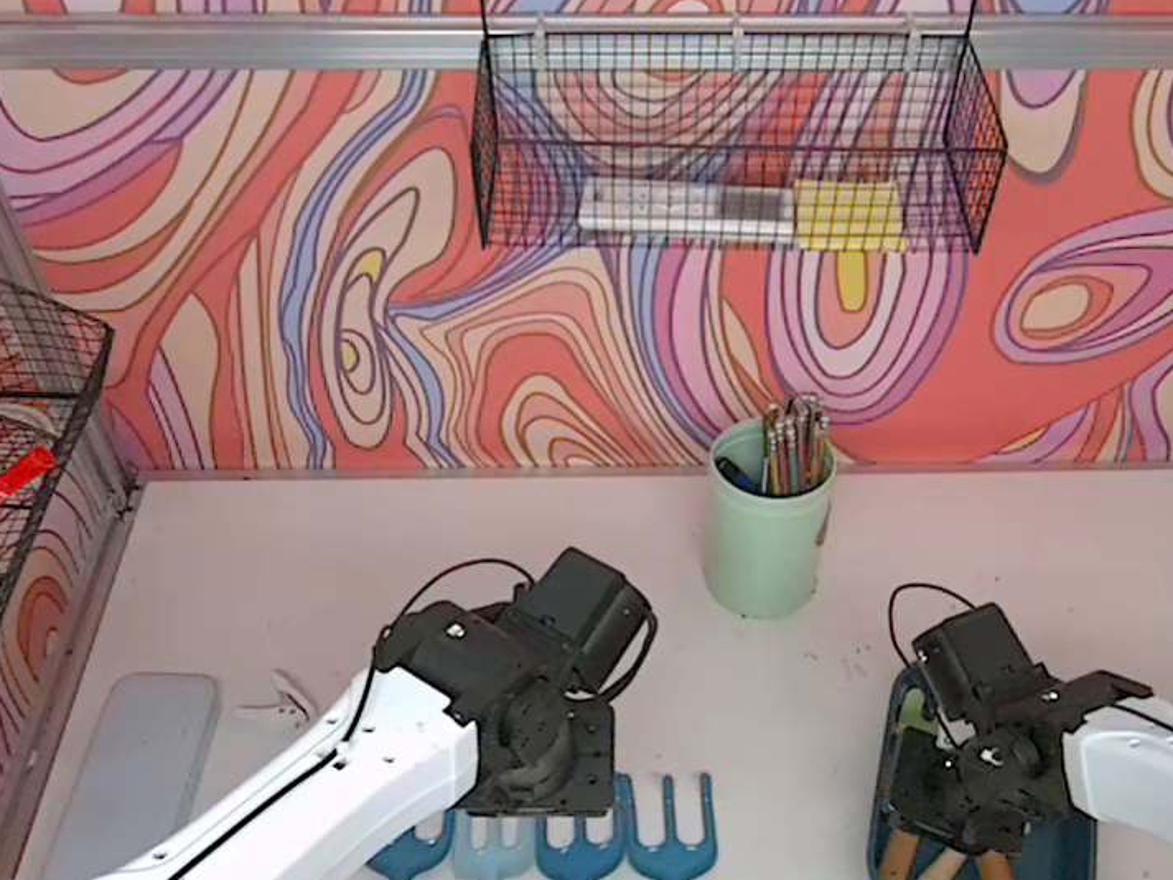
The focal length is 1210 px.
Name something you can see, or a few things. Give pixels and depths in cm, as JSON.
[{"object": "pens in cup", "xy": [794, 432], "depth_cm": 101.1}, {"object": "clear box in basket", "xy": [658, 210], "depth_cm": 83.5}, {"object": "yellow item in basket", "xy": [872, 210], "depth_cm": 93.6}, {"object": "black wire back basket", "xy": [715, 112], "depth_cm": 98.3}]
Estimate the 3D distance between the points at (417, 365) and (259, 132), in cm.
25.9
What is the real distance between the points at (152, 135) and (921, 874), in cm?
85.3
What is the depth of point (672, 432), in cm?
124.2
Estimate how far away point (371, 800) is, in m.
0.511
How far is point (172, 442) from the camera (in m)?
1.241
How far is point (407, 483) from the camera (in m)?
1.259
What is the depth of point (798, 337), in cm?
115.9
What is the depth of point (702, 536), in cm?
112.9
